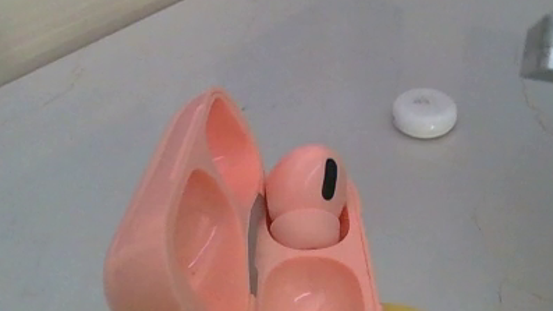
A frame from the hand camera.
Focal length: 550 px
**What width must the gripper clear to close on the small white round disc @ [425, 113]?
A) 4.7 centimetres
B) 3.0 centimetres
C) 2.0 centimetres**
A

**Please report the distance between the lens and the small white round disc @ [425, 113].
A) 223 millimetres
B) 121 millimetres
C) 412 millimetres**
C

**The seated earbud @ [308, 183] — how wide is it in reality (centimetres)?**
1.4 centimetres

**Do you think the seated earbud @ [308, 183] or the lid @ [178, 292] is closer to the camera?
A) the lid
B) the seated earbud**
A

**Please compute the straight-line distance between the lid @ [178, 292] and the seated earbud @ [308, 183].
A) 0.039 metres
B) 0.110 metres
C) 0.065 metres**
A

